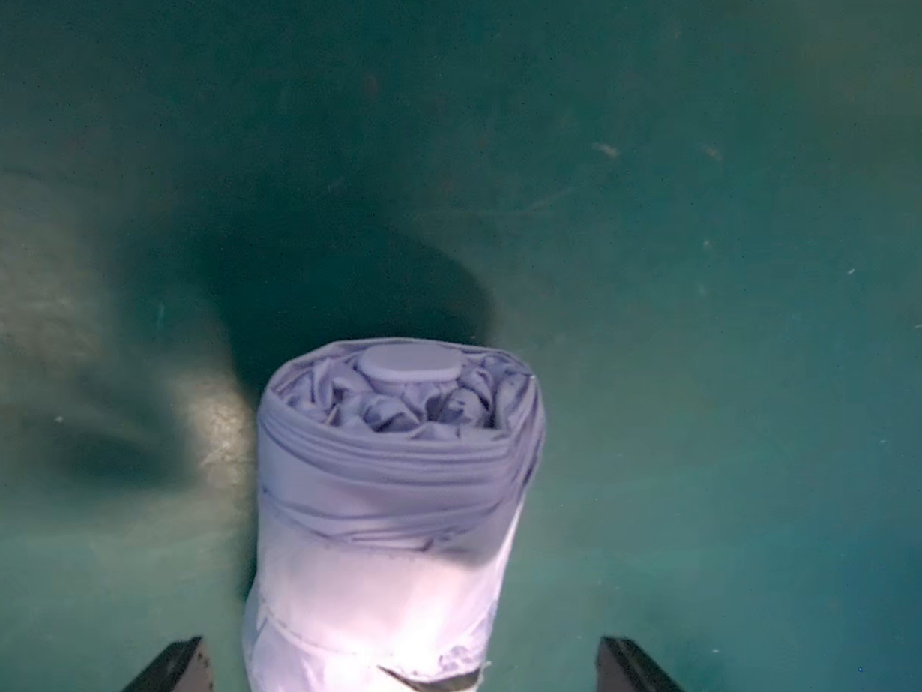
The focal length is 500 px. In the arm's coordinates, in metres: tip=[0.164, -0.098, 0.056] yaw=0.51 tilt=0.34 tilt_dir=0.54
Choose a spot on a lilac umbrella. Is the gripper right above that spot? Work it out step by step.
Lilac umbrella: at (386, 537)
Spot straight below the gripper: (398, 618)
Error right in the picture ≈ -0.001 m
Error up in the picture ≈ 0.018 m
Picture right, in the arm's axes = (cos(yaw), sin(yaw)) = (cos(0.51), sin(0.51)) = (0.873, 0.488)
Picture up, in the arm's axes = (-sin(yaw), cos(yaw)) = (-0.488, 0.873)
Move = error right × picture right + error up × picture up = -0.001 × (0.873, 0.488) + 0.018 × (-0.488, 0.873) = (-0.010, 0.015) m
New position = tip + move = (0.164, -0.098) + (-0.010, 0.015) = (0.154, -0.083) m
Length of the move = √((-0.010)² + 0.015²) = 0.018 m
Lined up (within 0.02 m)? 0.018 < 0.02, so yes
